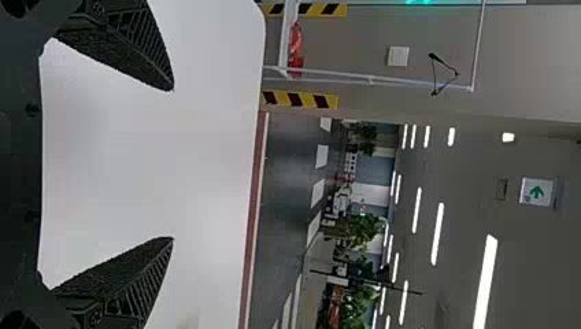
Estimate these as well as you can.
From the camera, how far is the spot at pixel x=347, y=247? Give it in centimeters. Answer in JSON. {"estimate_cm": 888}
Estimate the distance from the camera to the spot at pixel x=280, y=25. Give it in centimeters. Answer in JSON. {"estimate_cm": 212}
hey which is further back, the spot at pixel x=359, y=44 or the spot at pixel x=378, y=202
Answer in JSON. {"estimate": "spot at pixel x=378, y=202"}
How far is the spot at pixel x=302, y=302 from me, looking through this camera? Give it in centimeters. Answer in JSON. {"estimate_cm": 691}
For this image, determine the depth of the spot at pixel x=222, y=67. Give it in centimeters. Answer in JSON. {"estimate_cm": 46}
